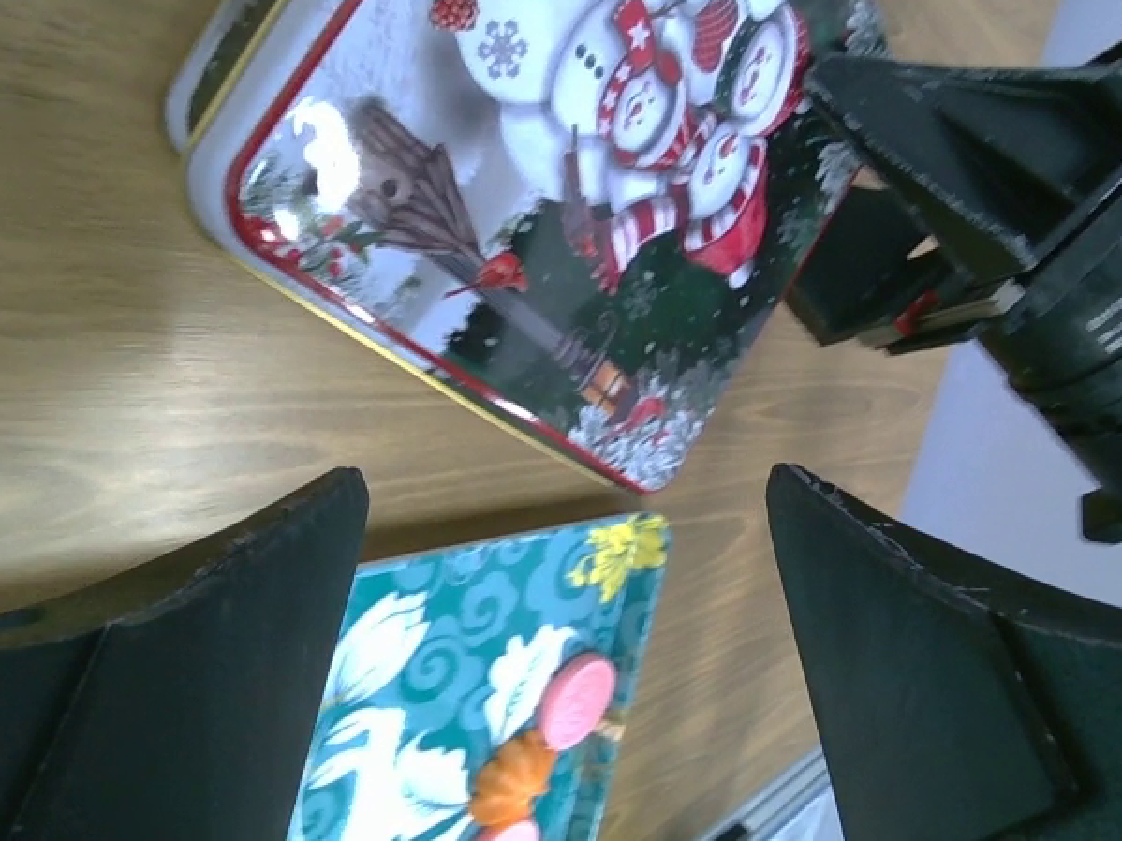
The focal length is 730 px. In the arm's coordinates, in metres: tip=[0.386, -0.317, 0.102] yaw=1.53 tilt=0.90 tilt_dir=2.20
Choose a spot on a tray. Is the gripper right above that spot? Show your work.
Tray: at (435, 673)
Where the gripper would land: (340, 363)
Error right in the image ~ 0.019 m
Error up in the image ~ -0.125 m
Image right, in the arm's axes = (cos(yaw), sin(yaw)) = (cos(1.53), sin(1.53)) = (0.041, 0.999)
Image up, in the arm's axes = (-sin(yaw), cos(yaw)) = (-0.999, 0.041)
Move = error right * image right + error up * image up = 0.019 * (0.041, 0.999) + (-0.125) * (-0.999, 0.041) = (0.126, 0.014) m
Goal = tip + move = (0.386, -0.317) + (0.126, 0.014) = (0.512, -0.303) m
Length of the move = sqrt(0.126**2 + 0.014**2) = 0.127 m
Lined up (within 0.02 m)? 0.127 >= 0.02, so no
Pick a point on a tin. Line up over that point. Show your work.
Tin: at (529, 167)
Where the gripper would land: (340, 363)
Error right in the image ~ 0.011 m
Error up in the image ~ 0.057 m
Image right, in the arm's axes = (cos(yaw), sin(yaw)) = (cos(1.53), sin(1.53)) = (0.041, 0.999)
Image up, in the arm's axes = (-sin(yaw), cos(yaw)) = (-0.999, 0.041)
Move = error right * image right + error up * image up = 0.011 * (0.041, 0.999) + 0.057 * (-0.999, 0.041) = (-0.056, 0.013) m
Goal = tip + move = (0.386, -0.317) + (-0.056, 0.013) = (0.330, -0.304) m
Length of the move = sqrt((-0.056)**2 + 0.013**2) = 0.057 m
Lined up before moving (within 0.02 m)? 0.057 >= 0.02, so no
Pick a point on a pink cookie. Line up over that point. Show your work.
Pink cookie: at (579, 695)
Where the gripper would land: (340, 363)
Error right in the image ~ 0.088 m
Error up in the image ~ -0.182 m
Image right, in the arm's axes = (cos(yaw), sin(yaw)) = (cos(1.53), sin(1.53)) = (0.041, 0.999)
Image up, in the arm's axes = (-sin(yaw), cos(yaw)) = (-0.999, 0.041)
Move = error right * image right + error up * image up = 0.088 * (0.041, 0.999) + (-0.182) * (-0.999, 0.041) = (0.185, 0.080) m
Goal = tip + move = (0.386, -0.317) + (0.185, 0.080) = (0.571, -0.237) m
Length of the move = sqrt(0.185**2 + 0.080**2) = 0.202 m
Lined up before moving (within 0.02 m)? 0.202 >= 0.02, so no
